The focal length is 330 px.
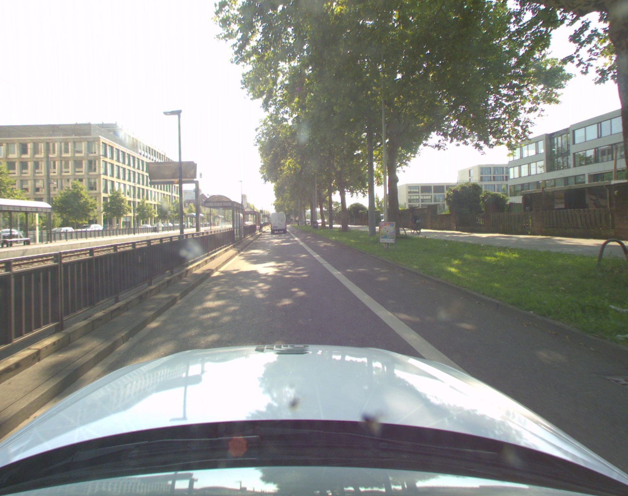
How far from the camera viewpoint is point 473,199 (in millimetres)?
28347

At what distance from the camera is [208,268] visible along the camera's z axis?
1029 cm

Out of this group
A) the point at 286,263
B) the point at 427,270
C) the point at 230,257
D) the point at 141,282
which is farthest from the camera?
the point at 230,257

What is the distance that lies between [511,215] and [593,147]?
153ft

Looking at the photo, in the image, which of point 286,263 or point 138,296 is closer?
point 138,296

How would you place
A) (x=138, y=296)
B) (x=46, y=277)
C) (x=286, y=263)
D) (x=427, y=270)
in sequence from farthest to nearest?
1. (x=286, y=263)
2. (x=427, y=270)
3. (x=46, y=277)
4. (x=138, y=296)

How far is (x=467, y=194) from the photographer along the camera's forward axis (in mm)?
28544

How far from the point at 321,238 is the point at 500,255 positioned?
51.2ft

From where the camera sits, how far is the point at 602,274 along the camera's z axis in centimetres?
725

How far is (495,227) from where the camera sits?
24903 millimetres

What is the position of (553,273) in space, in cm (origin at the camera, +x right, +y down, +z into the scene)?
(515, 50, 791)

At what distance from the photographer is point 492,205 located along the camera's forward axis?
25152 millimetres

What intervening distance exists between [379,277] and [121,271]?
5982 millimetres

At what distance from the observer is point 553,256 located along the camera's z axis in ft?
36.4

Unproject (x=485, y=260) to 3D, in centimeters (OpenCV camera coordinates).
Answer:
(511, 32, 1073)

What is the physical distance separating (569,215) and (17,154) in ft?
277

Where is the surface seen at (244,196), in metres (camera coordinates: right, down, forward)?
(-6.38, -4.56, 28.91)

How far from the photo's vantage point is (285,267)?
10.9 meters

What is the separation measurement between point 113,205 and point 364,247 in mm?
54483

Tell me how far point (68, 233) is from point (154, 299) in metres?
26.4

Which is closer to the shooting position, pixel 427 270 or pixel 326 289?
pixel 326 289

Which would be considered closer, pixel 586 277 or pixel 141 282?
pixel 141 282

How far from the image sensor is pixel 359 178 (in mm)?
42319
